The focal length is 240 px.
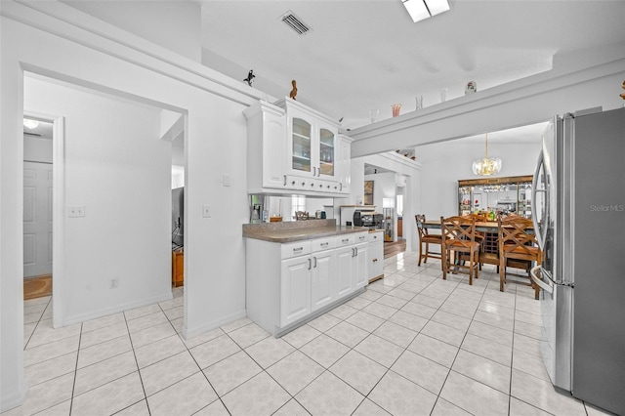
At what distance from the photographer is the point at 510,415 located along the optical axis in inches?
52.7

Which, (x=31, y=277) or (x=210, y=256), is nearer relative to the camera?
(x=210, y=256)

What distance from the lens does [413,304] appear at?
2861 millimetres

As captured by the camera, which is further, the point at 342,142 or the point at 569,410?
the point at 342,142

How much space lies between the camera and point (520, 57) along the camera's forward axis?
2.55 metres

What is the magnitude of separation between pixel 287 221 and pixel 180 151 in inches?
142

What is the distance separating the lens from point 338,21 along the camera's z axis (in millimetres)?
2162

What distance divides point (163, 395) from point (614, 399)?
2.59 metres

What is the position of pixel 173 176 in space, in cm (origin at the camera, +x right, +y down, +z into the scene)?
(-369, -84, 642)

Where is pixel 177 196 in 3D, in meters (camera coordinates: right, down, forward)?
(-2.50, -0.21, 4.48)

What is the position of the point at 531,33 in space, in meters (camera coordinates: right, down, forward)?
(1.98, -1.58, 2.19)

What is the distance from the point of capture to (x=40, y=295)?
10.2 feet

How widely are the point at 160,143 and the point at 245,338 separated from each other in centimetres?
249

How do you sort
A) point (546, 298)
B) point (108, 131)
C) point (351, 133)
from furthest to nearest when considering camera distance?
point (351, 133) → point (108, 131) → point (546, 298)

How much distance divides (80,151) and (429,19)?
3.54 meters

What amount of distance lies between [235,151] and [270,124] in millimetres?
451

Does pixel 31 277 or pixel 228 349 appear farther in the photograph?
pixel 31 277

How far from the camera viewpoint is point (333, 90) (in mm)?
3379

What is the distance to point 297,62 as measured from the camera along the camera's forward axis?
2771mm

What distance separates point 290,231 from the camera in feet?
9.20

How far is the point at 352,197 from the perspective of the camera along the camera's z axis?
15.4 feet

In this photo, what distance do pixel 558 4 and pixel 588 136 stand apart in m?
1.30

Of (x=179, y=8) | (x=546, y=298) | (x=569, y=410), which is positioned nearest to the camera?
(x=569, y=410)
